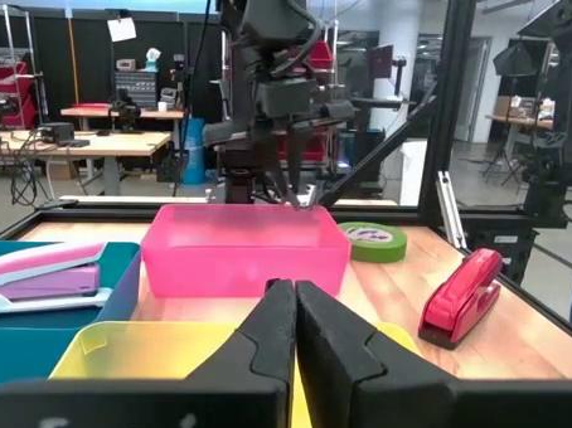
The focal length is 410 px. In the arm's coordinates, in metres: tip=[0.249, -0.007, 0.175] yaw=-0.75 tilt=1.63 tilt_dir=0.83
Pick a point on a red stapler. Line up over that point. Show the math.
Red stapler: at (461, 301)
Going straight down, the gripper lands: below the picture
Error right in the picture ≈ 0.199 m
Error up in the picture ≈ 0.277 m
Picture right, in the arm's axes = (cos(yaw), sin(yaw)) = (cos(-0.75), sin(-0.75)) = (0.732, -0.682)
Picture up, in the arm's axes = (-sin(yaw), cos(yaw)) = (0.682, 0.732)
Move = error right * picture right + error up * picture up = 0.199 * (0.732, -0.682) + 0.277 * (0.682, 0.732) = (0.335, 0.067) m
Target = tip + move = (0.249, -0.007) + (0.335, 0.067) = (0.584, 0.060) m
Length of the move = sqrt(0.335^2 + 0.067^2) = 0.342 m
Lined up to begin with (within 0.02 m)? 0.342 >= 0.02, so no
